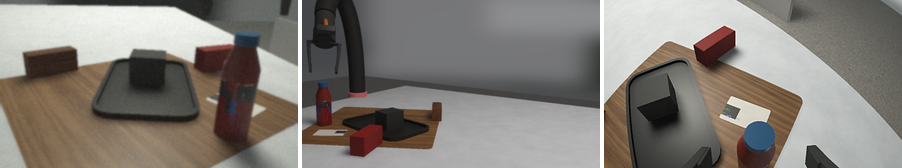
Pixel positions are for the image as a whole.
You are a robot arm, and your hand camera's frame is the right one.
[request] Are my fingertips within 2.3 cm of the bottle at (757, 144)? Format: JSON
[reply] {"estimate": false}
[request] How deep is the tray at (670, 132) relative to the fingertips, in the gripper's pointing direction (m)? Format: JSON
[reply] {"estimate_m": 0.166}
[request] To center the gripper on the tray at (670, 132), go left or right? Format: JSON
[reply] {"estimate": "left"}
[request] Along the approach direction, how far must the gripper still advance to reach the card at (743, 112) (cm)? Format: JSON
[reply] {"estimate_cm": 20.9}
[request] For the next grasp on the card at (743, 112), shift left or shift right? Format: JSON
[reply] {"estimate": "left"}
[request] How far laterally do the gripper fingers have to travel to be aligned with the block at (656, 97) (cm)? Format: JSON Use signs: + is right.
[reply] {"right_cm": -17.7}
